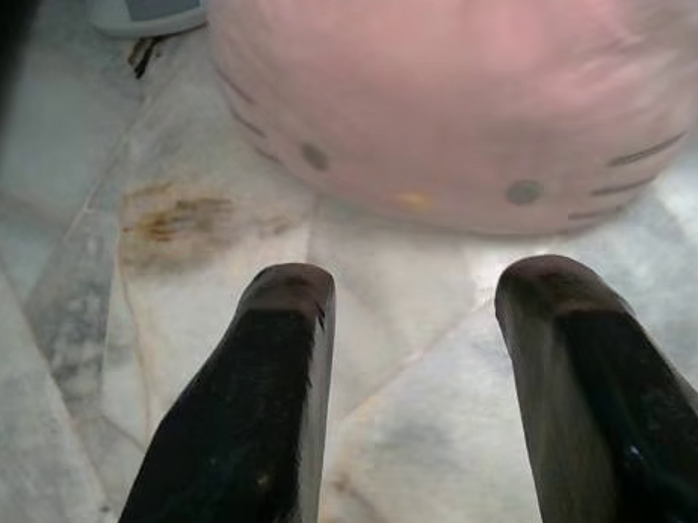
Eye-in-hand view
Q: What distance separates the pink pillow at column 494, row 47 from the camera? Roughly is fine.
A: 40 cm
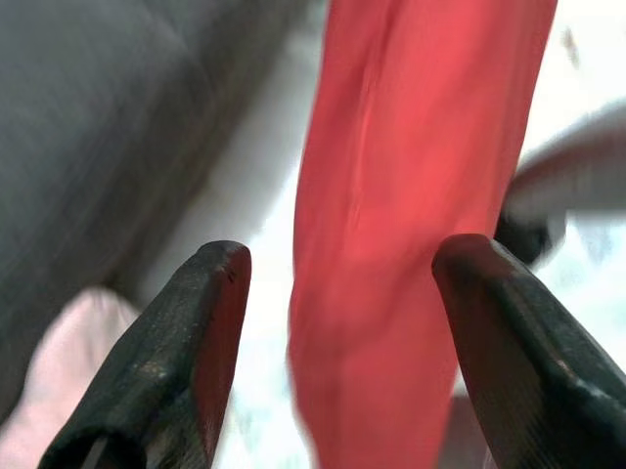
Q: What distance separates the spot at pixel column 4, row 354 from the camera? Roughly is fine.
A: 37 cm
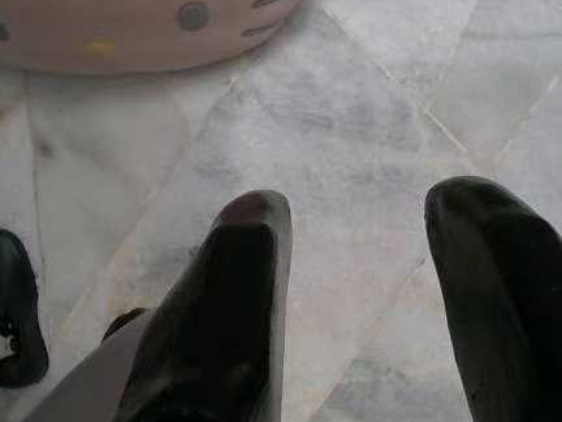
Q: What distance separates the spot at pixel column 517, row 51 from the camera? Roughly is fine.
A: 63 cm
